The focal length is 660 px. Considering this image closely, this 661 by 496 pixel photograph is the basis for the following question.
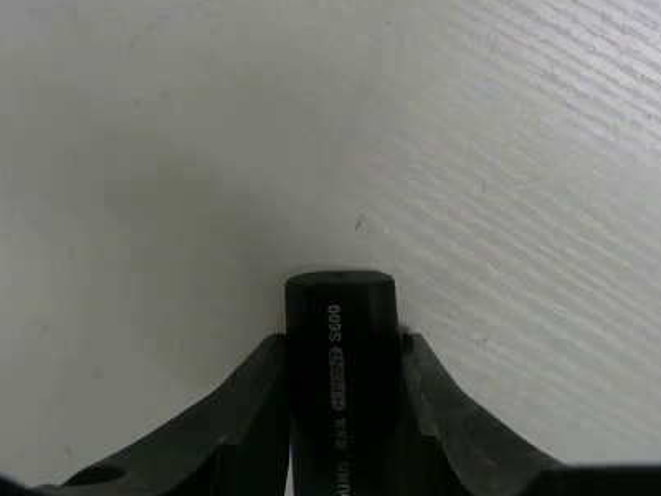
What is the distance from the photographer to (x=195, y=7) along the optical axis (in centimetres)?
13.6

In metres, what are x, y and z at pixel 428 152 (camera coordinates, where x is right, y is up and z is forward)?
(0.021, 0.020, 0.138)

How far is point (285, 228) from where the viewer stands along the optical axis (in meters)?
0.144

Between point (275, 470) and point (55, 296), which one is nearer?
point (275, 470)

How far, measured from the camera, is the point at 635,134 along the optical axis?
5.22 inches

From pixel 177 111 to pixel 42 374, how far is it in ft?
0.235

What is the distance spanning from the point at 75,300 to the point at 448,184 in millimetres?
89

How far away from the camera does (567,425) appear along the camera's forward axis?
5.87 inches

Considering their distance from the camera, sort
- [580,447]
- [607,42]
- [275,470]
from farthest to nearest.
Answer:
1. [580,447]
2. [607,42]
3. [275,470]

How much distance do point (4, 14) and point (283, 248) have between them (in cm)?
7.5

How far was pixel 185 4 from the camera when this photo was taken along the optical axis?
136 mm

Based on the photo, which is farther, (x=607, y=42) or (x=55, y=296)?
(x=55, y=296)

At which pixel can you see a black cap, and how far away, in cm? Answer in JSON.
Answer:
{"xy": [342, 409], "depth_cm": 13.0}

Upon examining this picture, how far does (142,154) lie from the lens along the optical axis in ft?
0.472

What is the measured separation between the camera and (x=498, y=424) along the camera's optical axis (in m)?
0.090

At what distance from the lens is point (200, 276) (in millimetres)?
149

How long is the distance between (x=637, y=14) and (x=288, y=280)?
8.9 centimetres

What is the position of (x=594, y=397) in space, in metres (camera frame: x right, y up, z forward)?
(0.061, -0.035, 0.147)
